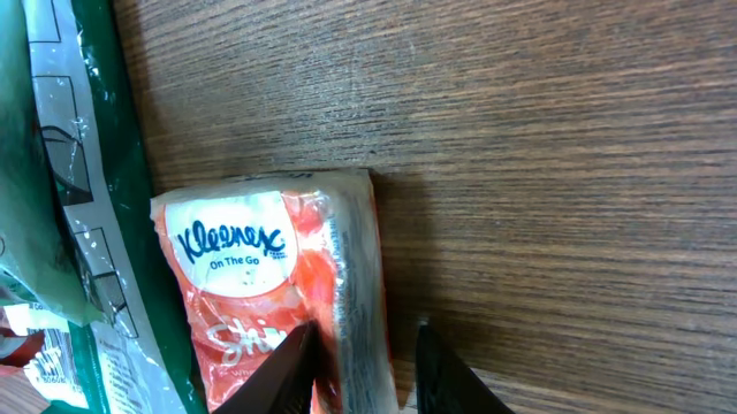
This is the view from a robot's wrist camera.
Move the end effector until it points at the barcode at (52,363) — how far in each direction, sideways and vertical?

Left 154 millimeters, down 75 millimeters.

Distance the end effector must still advance to come level with the barcode at (52,363)?

Approx. 60 millimeters.

